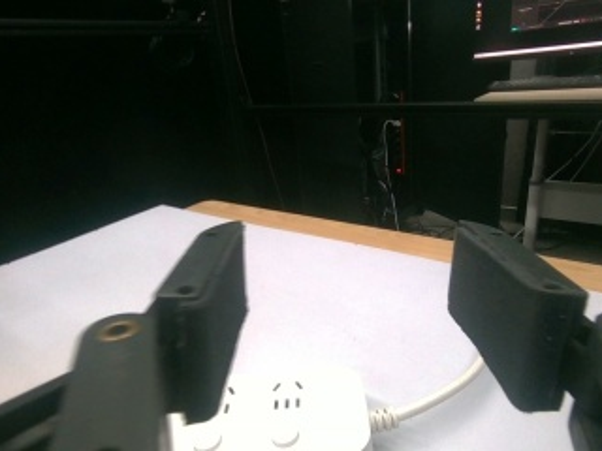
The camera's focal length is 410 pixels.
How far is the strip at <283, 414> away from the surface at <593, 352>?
That's roughly 20.3 cm.
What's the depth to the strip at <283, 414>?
The depth is 23.7 cm.
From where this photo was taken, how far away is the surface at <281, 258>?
Close to 50.2 cm.
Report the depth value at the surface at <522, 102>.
102.9 cm, roughly.
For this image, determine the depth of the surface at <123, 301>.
That's 43.7 cm.
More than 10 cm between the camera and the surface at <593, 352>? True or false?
False
